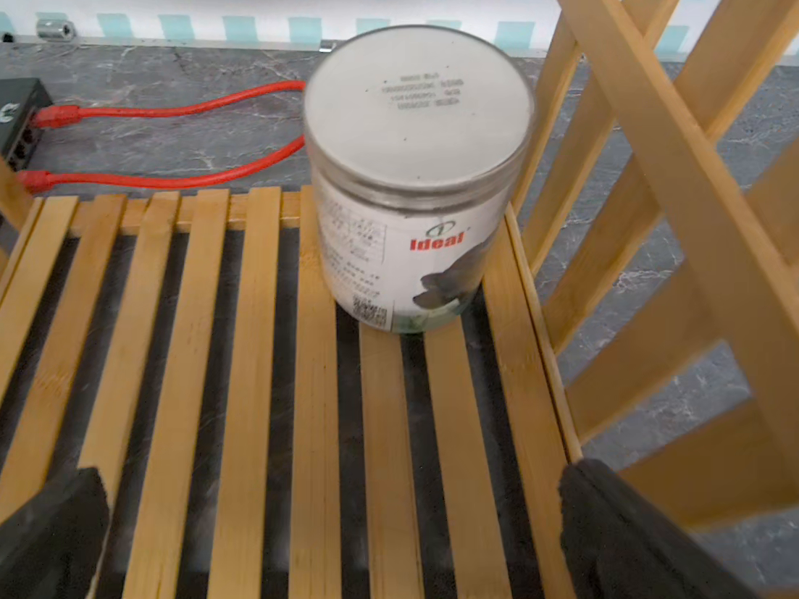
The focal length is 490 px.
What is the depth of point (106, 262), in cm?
27.3
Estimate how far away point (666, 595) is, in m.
0.068
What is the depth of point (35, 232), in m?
0.285
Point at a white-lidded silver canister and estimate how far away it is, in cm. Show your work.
Position in the image: (420, 101)
Edge pixels: (306, 142), (504, 208)
Size in the image = √((504 - 306)² + (208 - 142)²) = 209 px
Physical size ≈ 7.7 cm
Depth = focal length · physical size / size in the image = 490 · 7.7 / 209 = 18.1 cm
